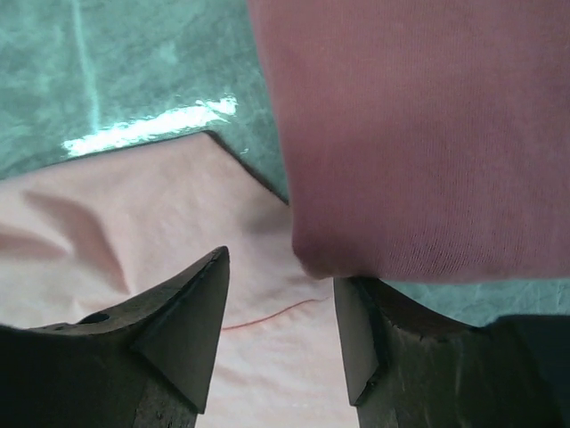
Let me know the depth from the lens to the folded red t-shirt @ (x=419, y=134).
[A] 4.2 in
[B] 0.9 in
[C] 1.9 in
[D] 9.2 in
A

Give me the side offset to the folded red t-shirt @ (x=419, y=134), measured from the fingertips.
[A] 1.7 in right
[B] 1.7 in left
A

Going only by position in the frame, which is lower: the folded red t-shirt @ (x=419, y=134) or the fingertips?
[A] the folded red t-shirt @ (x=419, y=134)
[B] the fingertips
B

